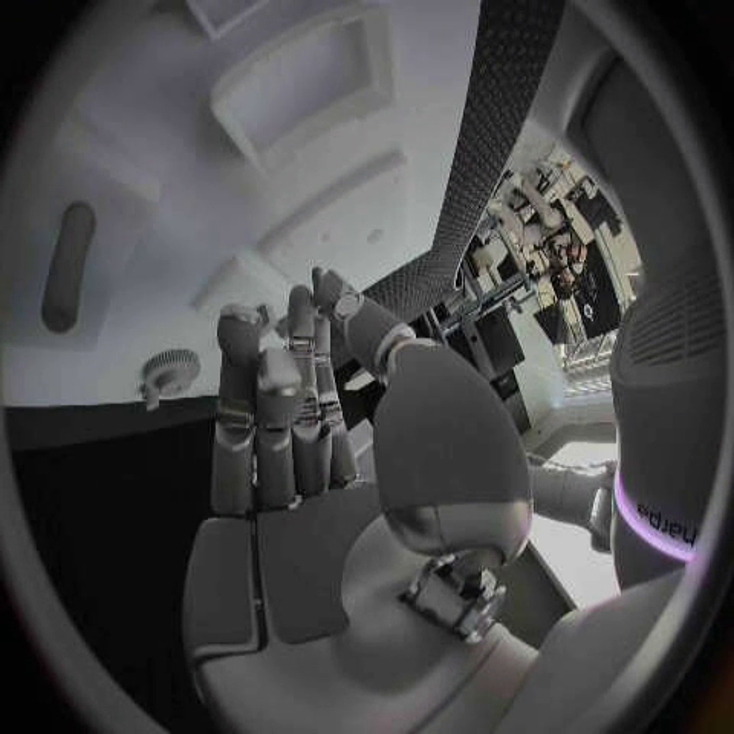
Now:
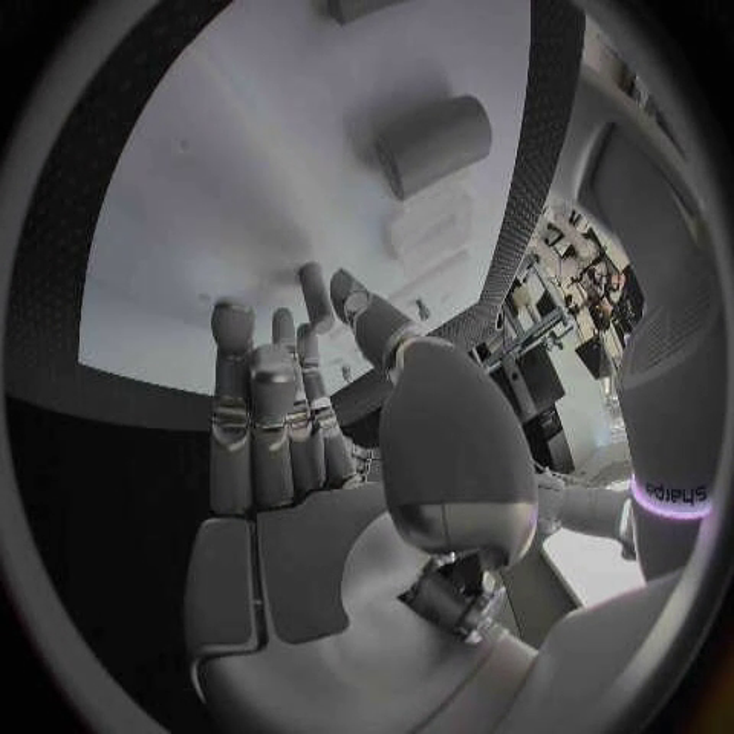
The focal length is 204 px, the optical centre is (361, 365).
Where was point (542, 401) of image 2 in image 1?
[501, 365]
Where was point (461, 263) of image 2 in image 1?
[394, 178]
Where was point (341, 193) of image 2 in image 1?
out of view
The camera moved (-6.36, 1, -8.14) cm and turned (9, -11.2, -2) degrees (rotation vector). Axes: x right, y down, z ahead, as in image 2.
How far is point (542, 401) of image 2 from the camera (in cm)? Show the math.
Same point in image 1: (501, 365)
Lens distortion: too large to triangulate
Depth: about 91.1 cm
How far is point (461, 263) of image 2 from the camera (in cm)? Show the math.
Same point in image 1: (394, 178)
Lens distortion: too large to triangulate
Depth: about 20.9 cm
